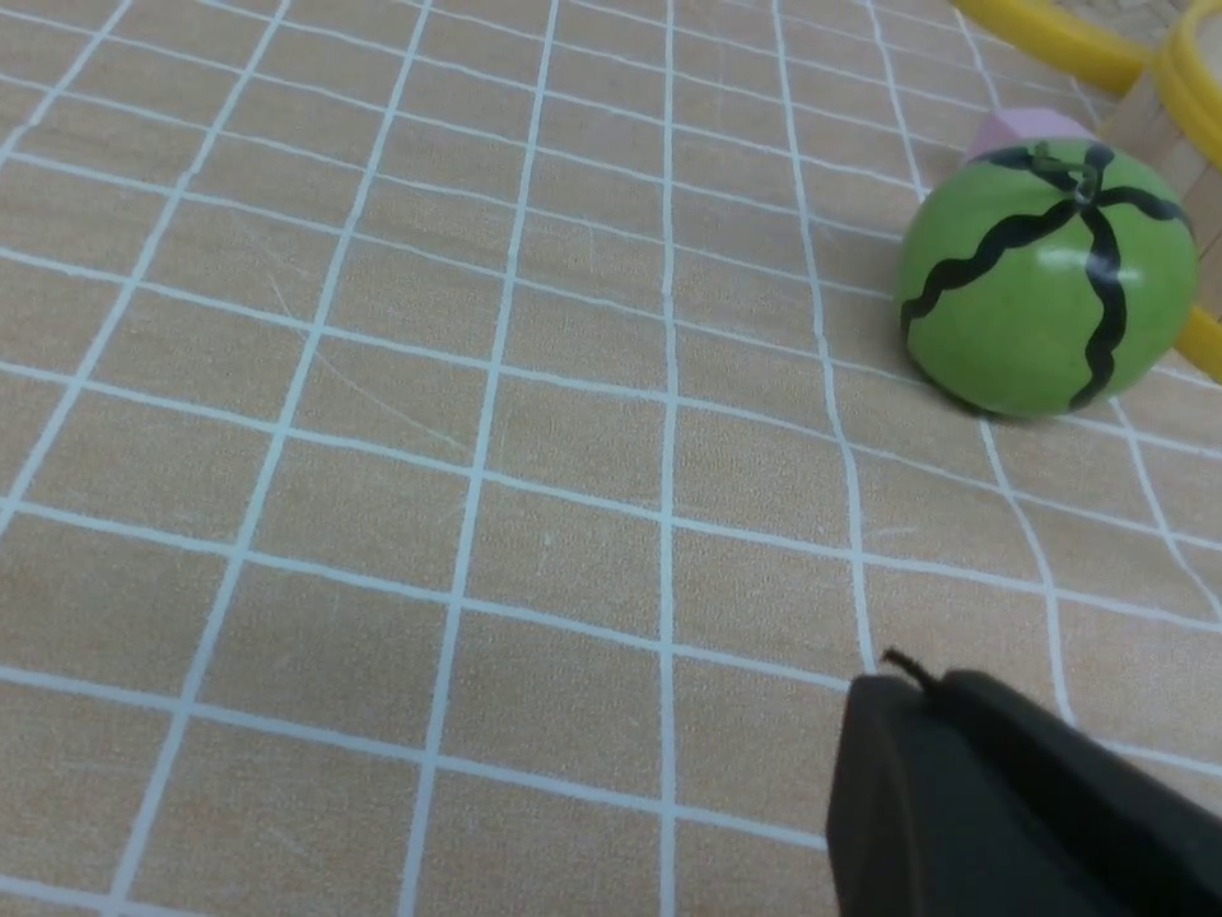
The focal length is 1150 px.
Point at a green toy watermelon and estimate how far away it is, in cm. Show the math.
Location: (1046, 275)
Edges: (1015, 147), (1077, 407)
Size in pixels = sqrt((1077 - 1015)**2 + (407 - 147)**2) = 267 px
Physical size ~ 7.1 cm
Distance from the camera = focal length * physical size / size in pixels = 1150 * 7.1 / 267 = 30.6 cm
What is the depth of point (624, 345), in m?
0.322
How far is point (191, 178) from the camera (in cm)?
33.0
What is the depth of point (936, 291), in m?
0.314
